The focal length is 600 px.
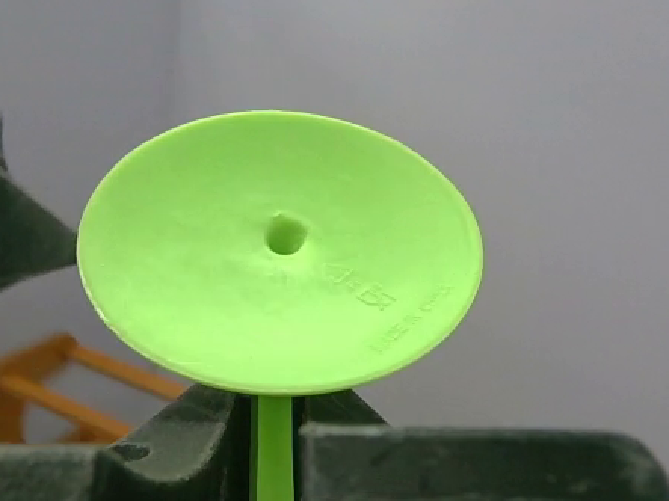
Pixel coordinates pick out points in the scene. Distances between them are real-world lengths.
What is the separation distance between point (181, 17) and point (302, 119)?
2.644 ft

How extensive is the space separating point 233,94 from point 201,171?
2.410ft

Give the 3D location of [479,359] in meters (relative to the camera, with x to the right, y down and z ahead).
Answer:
(0.164, 0.125, 0.679)

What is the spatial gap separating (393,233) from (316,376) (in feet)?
0.12

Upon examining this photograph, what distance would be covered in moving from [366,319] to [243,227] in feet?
0.10

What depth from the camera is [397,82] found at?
27.06 inches

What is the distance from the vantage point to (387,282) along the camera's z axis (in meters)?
0.11

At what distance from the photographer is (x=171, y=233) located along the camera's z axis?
0.11 metres

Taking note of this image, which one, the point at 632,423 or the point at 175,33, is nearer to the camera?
the point at 632,423

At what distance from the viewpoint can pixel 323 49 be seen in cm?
73.2

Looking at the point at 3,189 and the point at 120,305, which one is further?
the point at 3,189

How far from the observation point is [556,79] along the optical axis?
595 millimetres

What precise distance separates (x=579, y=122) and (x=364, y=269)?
54.6 cm

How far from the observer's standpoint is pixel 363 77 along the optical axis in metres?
0.71

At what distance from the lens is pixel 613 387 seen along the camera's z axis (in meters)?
0.60

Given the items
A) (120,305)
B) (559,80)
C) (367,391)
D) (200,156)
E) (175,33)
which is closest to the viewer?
(120,305)

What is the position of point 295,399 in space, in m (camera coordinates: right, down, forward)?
(-0.006, 0.024, 0.095)

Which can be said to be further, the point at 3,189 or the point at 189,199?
the point at 3,189

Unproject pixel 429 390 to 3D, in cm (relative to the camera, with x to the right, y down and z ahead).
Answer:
(11.5, 17.0, 72.0)

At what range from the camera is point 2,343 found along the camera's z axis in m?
0.75

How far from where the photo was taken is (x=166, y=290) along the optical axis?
10.1cm

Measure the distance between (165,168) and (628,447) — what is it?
100 millimetres

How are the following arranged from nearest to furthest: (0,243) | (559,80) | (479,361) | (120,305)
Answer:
1. (120,305)
2. (0,243)
3. (559,80)
4. (479,361)
